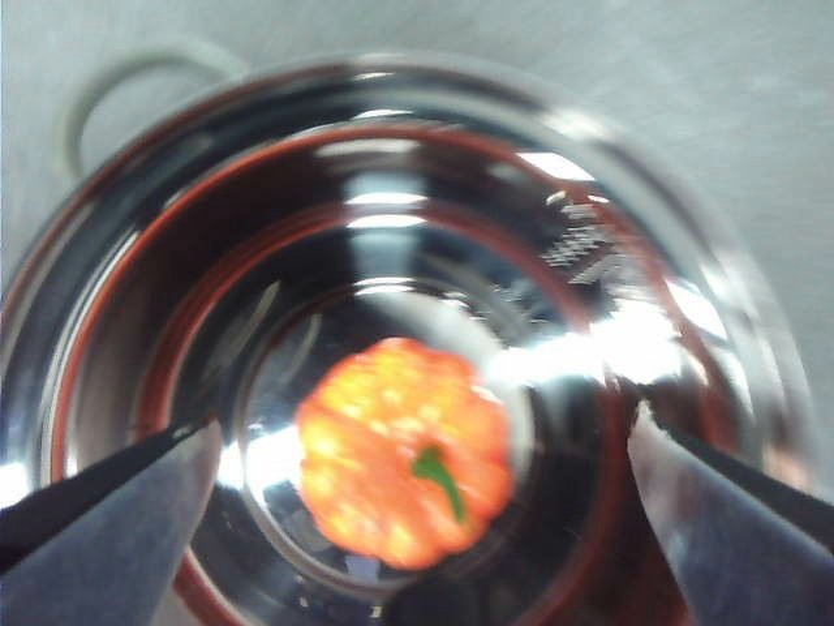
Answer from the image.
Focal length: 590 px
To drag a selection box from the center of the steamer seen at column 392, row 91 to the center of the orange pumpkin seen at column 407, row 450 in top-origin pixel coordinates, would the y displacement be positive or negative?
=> positive
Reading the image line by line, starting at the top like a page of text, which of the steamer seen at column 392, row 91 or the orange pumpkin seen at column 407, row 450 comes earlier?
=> the steamer
